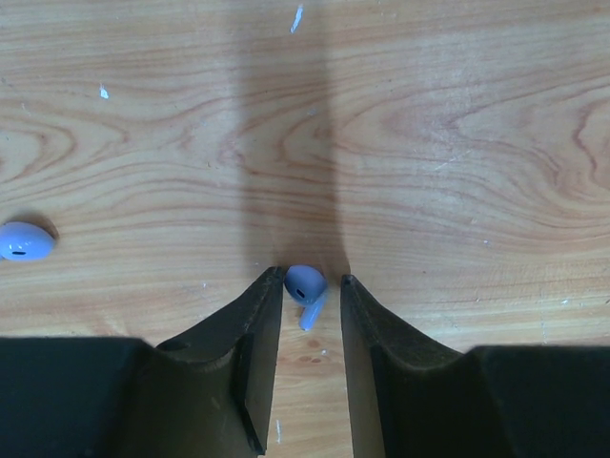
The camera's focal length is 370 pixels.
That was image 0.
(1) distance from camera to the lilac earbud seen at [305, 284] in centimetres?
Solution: Its depth is about 14.5 centimetres.
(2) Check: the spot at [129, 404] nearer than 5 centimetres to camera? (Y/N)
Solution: Y.
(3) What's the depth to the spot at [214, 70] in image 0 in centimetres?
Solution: The depth is 11.2 centimetres.
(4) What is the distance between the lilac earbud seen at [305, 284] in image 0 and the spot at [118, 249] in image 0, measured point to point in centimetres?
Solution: About 7.5 centimetres.
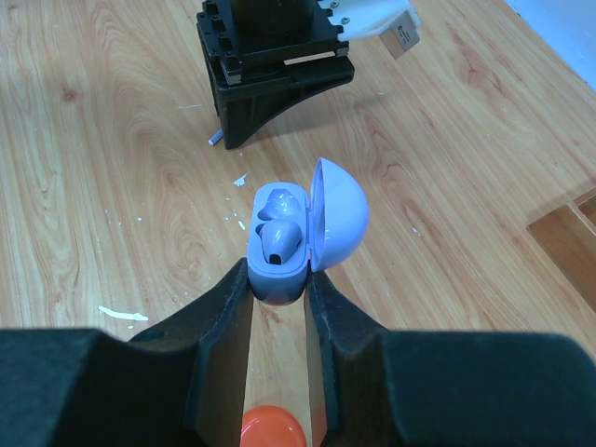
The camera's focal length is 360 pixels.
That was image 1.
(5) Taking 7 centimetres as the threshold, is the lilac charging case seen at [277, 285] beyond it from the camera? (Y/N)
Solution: Y.
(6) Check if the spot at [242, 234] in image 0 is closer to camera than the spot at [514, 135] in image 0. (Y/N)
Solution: N.
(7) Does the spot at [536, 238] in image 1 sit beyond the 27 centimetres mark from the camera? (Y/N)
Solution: Y.
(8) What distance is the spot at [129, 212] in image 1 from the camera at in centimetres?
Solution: The spot at [129, 212] in image 1 sits about 28.0 centimetres away.
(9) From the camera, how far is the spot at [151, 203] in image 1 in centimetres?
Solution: The camera is 28.7 centimetres from the spot at [151, 203] in image 1.
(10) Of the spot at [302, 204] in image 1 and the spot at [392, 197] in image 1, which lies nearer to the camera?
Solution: The spot at [302, 204] in image 1 is nearer.
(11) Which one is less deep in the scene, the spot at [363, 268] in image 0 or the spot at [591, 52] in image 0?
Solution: Pretty sure it's the spot at [591, 52] in image 0.
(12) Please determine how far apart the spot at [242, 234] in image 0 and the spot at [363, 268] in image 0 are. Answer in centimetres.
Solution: I get 4.9 centimetres.
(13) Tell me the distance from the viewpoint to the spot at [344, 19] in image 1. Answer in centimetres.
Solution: I'd say 25.4 centimetres.
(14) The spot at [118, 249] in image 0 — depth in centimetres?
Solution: Estimated at 14.7 centimetres.
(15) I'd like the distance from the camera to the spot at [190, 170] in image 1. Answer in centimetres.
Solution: Somewhere near 30.7 centimetres.
